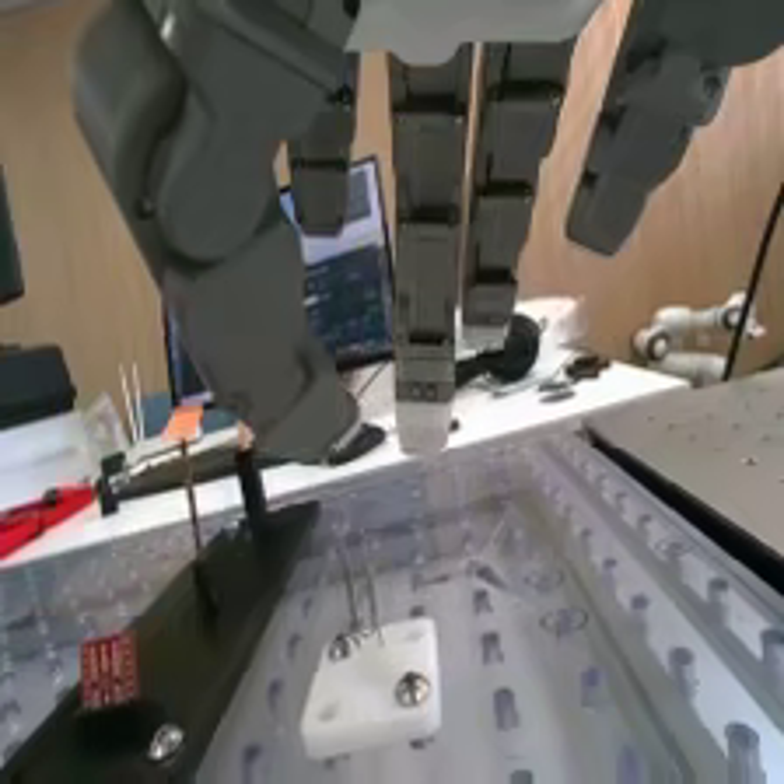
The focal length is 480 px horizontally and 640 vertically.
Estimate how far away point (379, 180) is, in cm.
98.0
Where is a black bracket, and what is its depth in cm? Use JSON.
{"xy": [229, 603], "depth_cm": 21.2}
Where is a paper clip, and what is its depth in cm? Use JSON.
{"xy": [372, 600], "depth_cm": 20.2}
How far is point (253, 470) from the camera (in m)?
0.291
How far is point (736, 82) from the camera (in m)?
2.484
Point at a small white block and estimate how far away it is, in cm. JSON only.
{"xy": [365, 698], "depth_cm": 13.7}
